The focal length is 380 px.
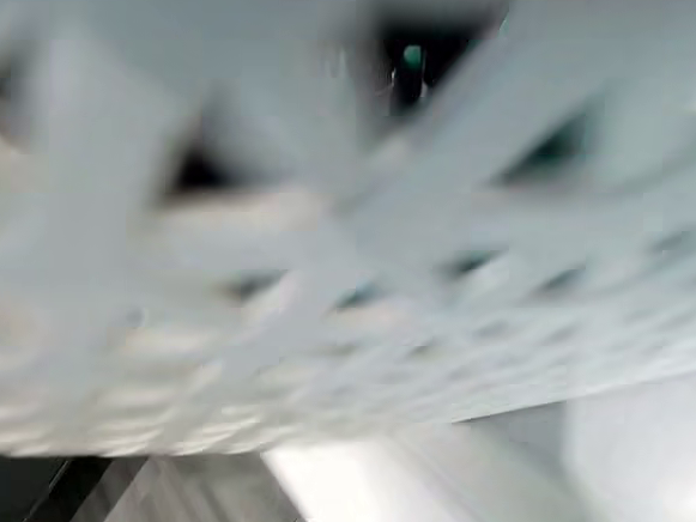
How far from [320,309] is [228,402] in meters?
0.044

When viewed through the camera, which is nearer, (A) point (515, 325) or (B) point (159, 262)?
(B) point (159, 262)

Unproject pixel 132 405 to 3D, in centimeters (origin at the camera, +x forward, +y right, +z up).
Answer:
(7.5, -4.4, -2.9)

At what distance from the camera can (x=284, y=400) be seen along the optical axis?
3.60 inches

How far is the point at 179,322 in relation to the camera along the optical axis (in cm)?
5.2

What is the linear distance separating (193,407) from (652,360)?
0.135 meters

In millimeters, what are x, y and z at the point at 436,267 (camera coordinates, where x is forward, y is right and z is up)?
(50, 12, -1)

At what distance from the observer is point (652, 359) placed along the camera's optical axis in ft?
0.392

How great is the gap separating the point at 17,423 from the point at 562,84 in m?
0.104

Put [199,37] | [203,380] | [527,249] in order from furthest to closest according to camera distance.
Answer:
[203,380], [527,249], [199,37]

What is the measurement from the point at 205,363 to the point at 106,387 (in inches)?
0.76

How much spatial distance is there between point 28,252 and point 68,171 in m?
0.012

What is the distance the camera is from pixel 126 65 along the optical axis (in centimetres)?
2.8

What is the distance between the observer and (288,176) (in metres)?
0.036

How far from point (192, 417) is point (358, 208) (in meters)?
0.089

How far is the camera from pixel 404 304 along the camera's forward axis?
5.8cm

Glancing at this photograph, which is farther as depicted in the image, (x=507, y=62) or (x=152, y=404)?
(x=152, y=404)

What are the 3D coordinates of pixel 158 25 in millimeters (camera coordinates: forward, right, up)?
(31, -15, 19)

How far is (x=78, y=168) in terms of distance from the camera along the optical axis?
0.104ft

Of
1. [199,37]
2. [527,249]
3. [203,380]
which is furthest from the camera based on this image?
[203,380]

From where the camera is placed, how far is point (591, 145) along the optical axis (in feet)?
0.129

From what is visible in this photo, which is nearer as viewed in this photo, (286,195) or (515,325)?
(286,195)

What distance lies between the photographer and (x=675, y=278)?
0.075 meters
